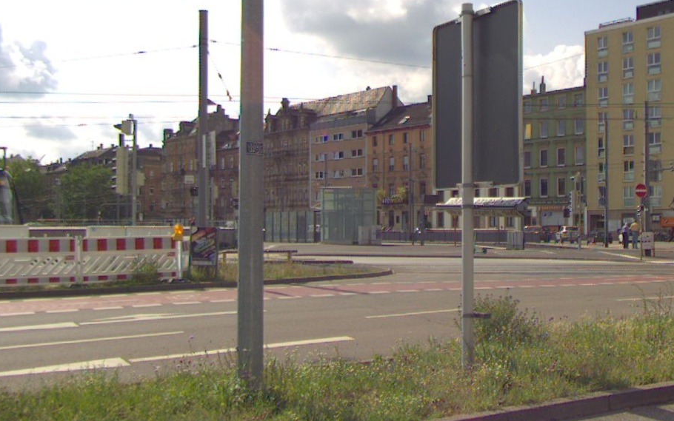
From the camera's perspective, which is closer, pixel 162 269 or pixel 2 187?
pixel 162 269

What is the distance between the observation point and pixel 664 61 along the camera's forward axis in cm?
7435

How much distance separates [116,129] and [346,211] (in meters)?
33.1

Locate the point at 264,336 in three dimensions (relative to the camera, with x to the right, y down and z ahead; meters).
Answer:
(-0.92, 1.55, 9.40)

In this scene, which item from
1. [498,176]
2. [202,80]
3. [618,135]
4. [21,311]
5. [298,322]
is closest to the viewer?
[498,176]

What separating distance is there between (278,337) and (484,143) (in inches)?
157

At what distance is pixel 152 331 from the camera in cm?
984

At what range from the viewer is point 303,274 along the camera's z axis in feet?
59.6

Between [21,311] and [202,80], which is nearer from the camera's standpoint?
[21,311]

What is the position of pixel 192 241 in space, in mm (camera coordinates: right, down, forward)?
(-3346, 695, 17181)

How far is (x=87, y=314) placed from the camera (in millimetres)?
11192

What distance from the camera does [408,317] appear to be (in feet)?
36.2

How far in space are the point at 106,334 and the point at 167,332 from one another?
0.78 meters

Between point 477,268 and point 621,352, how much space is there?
48.1ft

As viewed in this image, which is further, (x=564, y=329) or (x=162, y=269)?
(x=162, y=269)

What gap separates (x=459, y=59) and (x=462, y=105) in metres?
0.40

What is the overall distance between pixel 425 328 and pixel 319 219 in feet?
154

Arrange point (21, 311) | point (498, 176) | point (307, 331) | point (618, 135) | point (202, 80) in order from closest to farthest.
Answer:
point (498, 176)
point (307, 331)
point (21, 311)
point (202, 80)
point (618, 135)

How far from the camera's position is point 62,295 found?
13730mm

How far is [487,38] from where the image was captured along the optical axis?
21.8 ft

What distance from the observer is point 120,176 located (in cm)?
2283

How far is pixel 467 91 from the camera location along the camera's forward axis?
6.79 metres

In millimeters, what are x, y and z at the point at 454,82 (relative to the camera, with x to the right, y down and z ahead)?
(1136, -1192, 7007)
